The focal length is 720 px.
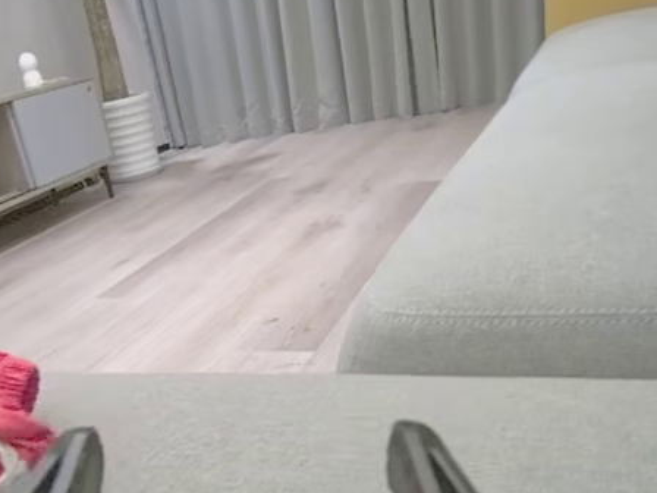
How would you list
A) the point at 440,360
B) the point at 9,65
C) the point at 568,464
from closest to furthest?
the point at 568,464
the point at 440,360
the point at 9,65

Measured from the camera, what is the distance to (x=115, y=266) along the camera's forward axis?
6.897ft

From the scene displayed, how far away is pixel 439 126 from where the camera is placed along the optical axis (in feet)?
10.63

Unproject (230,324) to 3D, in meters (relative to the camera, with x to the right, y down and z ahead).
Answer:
(-0.204, 0.163, 1.518)

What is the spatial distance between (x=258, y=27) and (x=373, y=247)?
2.27m

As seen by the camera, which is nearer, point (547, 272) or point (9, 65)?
point (547, 272)

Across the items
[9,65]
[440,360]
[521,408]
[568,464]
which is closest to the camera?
[568,464]

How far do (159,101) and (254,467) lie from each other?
3.97 meters

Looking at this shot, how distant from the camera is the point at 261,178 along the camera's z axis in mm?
2910

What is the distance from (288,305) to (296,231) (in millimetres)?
567

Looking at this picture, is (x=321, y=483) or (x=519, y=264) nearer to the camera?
(x=321, y=483)

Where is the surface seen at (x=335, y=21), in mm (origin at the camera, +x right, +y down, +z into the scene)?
(16, -1039, 3702)

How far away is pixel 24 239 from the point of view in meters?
2.62

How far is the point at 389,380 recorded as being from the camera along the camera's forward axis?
0.40 metres

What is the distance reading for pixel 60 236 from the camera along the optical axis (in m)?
2.57

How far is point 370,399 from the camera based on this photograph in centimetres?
37.1

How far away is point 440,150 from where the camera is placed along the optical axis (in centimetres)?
281.7

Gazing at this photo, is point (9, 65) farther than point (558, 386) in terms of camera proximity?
Yes

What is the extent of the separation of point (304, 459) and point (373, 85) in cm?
352.0

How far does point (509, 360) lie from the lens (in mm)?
550

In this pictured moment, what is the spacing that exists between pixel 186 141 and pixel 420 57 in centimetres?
131.0

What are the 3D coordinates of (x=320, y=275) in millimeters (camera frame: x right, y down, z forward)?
(-19, 68, 1722)

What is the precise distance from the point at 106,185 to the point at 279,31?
122.6cm
